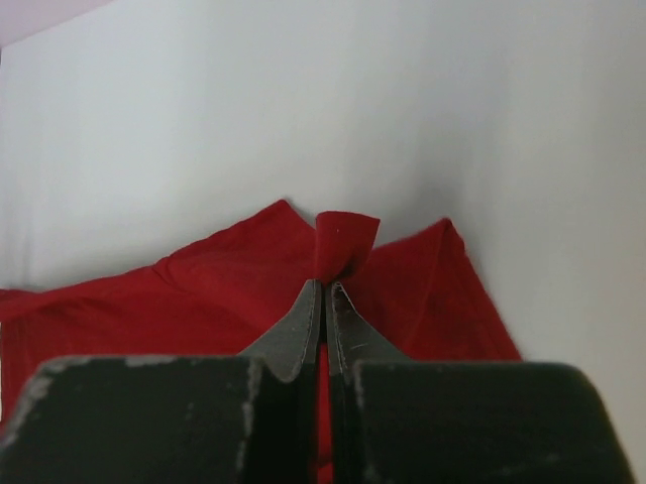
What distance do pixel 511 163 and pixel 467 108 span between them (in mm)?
43

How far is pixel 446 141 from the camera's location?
9.53 inches

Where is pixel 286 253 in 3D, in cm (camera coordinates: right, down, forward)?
(-2.8, 0.8, 28.4)

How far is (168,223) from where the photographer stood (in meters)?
0.374

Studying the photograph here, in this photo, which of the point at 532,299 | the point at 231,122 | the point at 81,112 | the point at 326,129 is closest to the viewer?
the point at 532,299

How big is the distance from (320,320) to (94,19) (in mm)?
508

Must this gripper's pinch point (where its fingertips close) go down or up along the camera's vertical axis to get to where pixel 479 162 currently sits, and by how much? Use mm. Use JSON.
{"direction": "up", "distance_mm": 63}

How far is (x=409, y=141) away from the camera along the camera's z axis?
0.256 metres

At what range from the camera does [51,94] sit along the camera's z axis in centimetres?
49.4

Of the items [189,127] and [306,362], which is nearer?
[306,362]

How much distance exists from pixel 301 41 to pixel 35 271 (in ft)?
1.434

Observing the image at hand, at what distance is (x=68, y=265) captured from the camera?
45.9 centimetres

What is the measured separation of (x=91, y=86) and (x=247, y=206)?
11.20 inches

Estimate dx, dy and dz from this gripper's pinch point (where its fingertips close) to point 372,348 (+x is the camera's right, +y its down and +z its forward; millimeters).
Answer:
(11, 6, -65)

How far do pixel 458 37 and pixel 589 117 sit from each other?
0.296ft

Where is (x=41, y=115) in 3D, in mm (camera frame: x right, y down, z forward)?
(-364, -162, 506)

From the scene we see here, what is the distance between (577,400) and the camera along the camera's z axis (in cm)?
3.3

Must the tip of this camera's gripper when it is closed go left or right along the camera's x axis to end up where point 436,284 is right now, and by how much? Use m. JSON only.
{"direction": "right", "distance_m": 0.065}

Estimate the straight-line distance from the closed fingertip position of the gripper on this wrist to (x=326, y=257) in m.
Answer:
0.011

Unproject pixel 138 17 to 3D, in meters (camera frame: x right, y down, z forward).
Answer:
(-0.192, -0.231, 0.406)

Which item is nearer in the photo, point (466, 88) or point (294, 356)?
point (294, 356)

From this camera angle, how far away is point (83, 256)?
1.460 ft

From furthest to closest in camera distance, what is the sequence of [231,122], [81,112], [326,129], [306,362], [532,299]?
1. [81,112]
2. [231,122]
3. [326,129]
4. [532,299]
5. [306,362]

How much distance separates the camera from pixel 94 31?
44.6 centimetres

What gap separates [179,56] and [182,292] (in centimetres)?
22.4

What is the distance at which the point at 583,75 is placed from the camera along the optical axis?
0.687 ft

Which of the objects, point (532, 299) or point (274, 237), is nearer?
point (532, 299)
